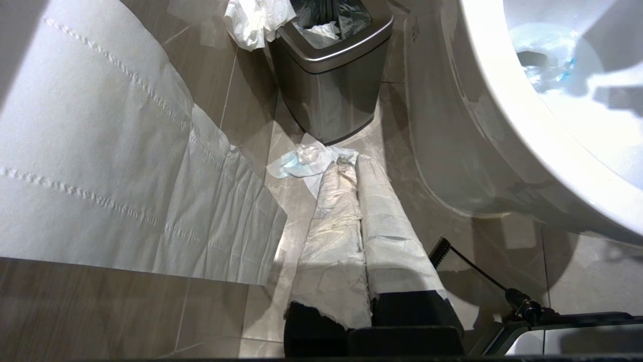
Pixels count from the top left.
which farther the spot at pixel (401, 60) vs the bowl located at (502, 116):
spot at pixel (401, 60)
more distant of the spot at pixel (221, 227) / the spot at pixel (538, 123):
spot at pixel (538, 123)
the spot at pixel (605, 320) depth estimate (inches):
16.0
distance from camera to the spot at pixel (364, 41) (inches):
20.5
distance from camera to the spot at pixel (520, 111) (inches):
12.6
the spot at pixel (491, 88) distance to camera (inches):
13.0
